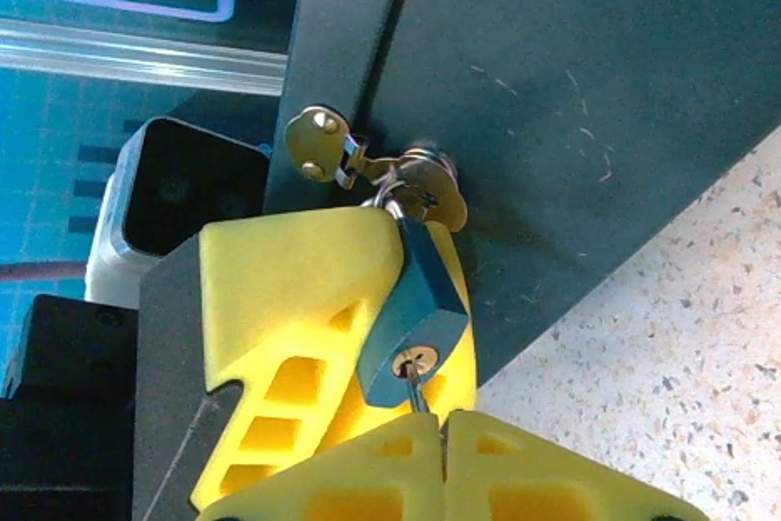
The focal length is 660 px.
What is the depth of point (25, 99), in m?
0.757
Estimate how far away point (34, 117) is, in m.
0.754
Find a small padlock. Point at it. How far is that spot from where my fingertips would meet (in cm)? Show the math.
Where the fingertips would meet: pixel (446, 448), depth ≈ 9.3 cm
Small padlock: pixel (421, 323), depth ≈ 10.2 cm
Forward = object depth − fingertip depth = 10.2 − 9.3 = 0.9 cm
Right of the fingertips ≈ -0.4 cm
Down from the fingertips ≈ -1.6 cm
Straight-line distance = √(forward² + right² + down²) = √(0.9² + (-0.4)² + (-1.6)²) = 1.9 cm
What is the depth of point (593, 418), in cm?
23.9
